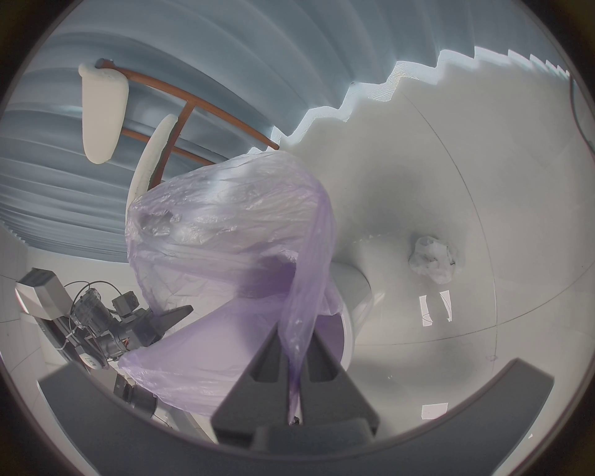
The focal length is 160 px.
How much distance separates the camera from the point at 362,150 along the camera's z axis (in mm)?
416

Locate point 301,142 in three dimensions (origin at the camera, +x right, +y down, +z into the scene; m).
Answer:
(0.015, -0.375, 0.569)

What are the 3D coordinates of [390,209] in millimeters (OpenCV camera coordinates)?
(229, -70, 355)

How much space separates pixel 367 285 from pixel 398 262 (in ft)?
0.298

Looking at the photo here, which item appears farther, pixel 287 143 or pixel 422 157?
pixel 287 143

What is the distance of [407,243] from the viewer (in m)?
0.324

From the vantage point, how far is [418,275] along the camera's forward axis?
0.300 m

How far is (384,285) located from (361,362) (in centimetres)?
21.4

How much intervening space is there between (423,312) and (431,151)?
0.388 metres

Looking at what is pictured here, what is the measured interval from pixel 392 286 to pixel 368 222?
0.540 ft

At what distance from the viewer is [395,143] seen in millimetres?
358

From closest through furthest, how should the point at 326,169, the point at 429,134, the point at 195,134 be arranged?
1. the point at 429,134
2. the point at 326,169
3. the point at 195,134

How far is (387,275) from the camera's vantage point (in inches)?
13.40

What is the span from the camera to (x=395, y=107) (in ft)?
1.175

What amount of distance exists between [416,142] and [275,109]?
0.460 m

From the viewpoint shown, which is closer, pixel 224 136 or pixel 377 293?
pixel 377 293

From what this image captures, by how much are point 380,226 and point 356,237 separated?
0.067 metres

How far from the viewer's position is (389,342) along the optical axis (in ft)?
1.012

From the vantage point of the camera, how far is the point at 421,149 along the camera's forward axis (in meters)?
0.314

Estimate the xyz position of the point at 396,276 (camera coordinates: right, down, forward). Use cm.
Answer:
(22.9, 8.8, 32.8)

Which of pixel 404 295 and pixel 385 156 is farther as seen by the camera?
pixel 385 156

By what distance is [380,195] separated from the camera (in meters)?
0.374

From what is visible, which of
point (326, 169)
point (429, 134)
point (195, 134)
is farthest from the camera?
point (195, 134)
